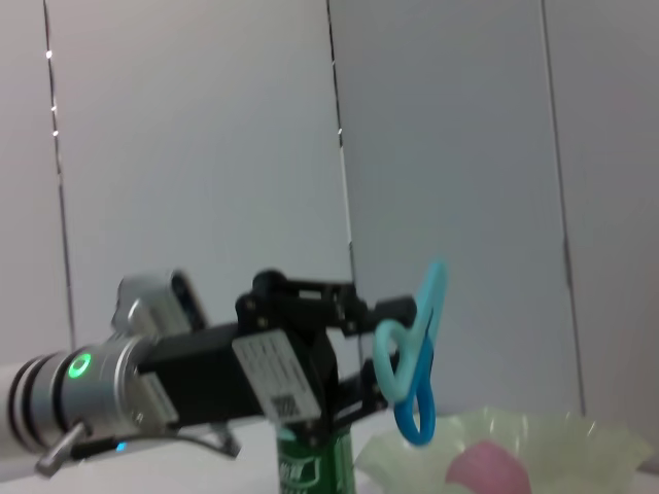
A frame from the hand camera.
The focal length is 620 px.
Question: Point (509, 196) and point (595, 18): which is further from the camera?
Answer: Point (509, 196).

Question: From the viewpoint of this shot, is point (607, 362) under 30 centimetres away? (yes/no)
Answer: No.

Question: how far is point (436, 445) from point (607, 362) in real life
Roughly is fine. Don't use digits.
Answer: Eighteen centimetres.

Question: Guess how far point (585, 379) is from the lens. Roughly is fine. Don't use digits.
Answer: Sixty-two centimetres.

Question: What's the depth to point (642, 35)? Roughly is fine. Don't use digits.
Answer: Fifty-four centimetres.

